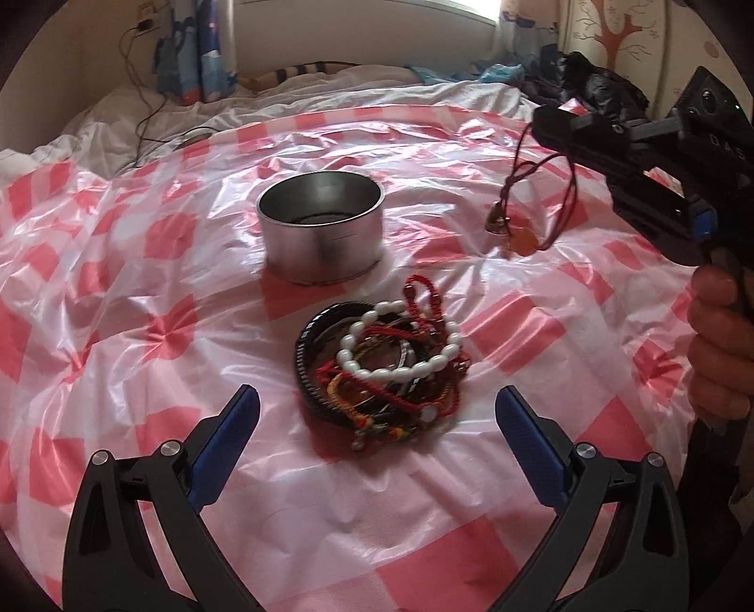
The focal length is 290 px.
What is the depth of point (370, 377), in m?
0.134
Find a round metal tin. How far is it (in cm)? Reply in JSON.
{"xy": [321, 226], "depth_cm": 17.1}
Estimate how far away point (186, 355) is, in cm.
16.4
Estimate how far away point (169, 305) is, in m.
0.194
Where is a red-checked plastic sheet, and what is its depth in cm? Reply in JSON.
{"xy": [142, 330], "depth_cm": 17.6}
